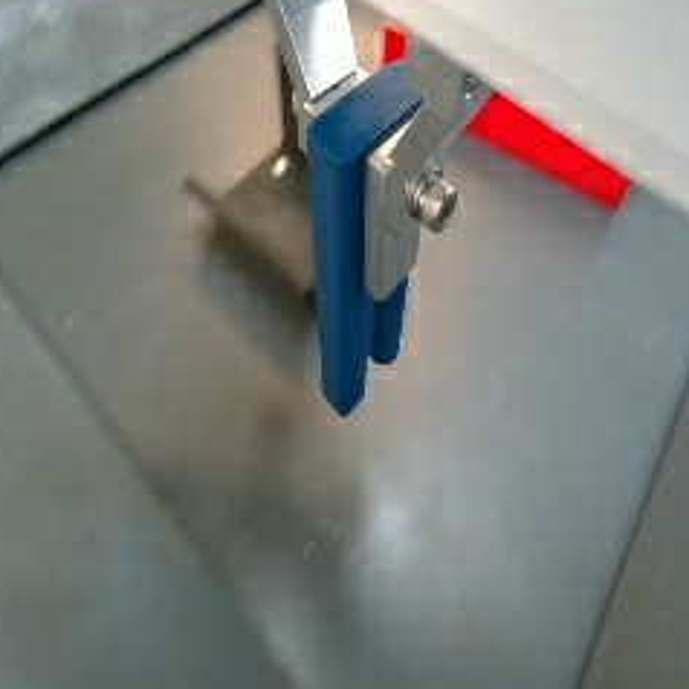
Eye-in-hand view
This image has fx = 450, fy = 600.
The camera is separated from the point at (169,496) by 10.1 in.
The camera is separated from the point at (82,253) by 13.3 in.
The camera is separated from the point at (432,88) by 3.7 in.
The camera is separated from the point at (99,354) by 11.8 in.
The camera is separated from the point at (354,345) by 6.4 in.
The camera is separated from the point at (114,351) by 11.8 in.
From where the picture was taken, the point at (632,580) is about 8.9 in away.
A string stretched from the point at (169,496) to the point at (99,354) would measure 3.8 in.
